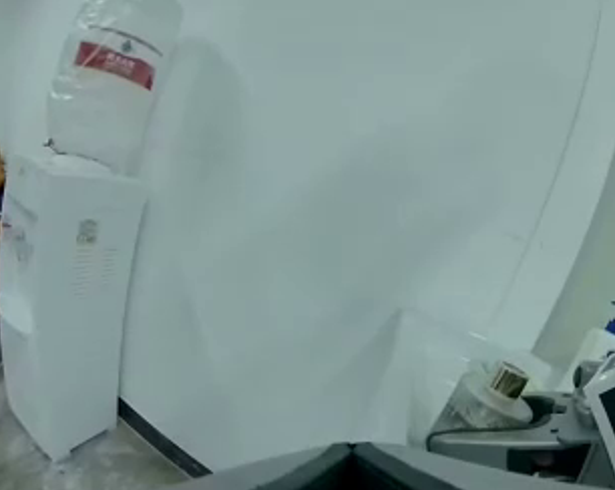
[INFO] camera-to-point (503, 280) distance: 49.1 centimetres
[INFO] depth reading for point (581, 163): 44.0 centimetres
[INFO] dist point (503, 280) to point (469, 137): 28.0 centimetres
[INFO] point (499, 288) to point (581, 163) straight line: 29.3 centimetres
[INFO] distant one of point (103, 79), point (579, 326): Point (103, 79)
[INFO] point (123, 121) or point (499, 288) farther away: Point (123, 121)
